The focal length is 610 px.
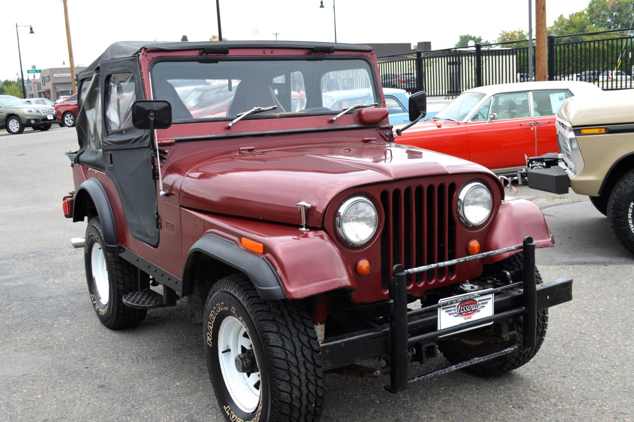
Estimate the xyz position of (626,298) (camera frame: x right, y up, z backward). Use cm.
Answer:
(239, -68, -474)

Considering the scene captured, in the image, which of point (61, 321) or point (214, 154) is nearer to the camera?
point (214, 154)

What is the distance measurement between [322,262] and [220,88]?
1.72m

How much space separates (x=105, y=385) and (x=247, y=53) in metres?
2.24

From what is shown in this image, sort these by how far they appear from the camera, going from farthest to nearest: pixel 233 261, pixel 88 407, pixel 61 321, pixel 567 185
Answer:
pixel 567 185, pixel 61 321, pixel 88 407, pixel 233 261

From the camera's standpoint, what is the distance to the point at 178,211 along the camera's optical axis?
11.2ft

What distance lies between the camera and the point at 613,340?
3986 millimetres

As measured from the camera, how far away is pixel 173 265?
356cm

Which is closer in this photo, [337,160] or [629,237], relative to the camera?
[337,160]

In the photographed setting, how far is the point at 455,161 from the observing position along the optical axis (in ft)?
10.2

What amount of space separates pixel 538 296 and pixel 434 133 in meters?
6.73

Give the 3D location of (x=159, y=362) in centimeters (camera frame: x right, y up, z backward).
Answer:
(-103, -99, -402)

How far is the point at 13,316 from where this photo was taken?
5035 millimetres

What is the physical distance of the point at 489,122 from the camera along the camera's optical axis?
31.2ft

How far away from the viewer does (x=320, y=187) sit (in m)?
2.75

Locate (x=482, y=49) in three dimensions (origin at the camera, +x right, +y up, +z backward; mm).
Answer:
(4884, 4763, -18125)

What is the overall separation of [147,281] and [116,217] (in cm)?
52

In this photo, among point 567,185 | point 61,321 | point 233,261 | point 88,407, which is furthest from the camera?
point 567,185

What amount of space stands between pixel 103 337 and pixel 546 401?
3.06m

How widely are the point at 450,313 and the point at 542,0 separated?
1213cm

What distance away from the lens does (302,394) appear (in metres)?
2.60

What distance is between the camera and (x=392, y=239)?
281 centimetres

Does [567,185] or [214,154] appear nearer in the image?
[214,154]
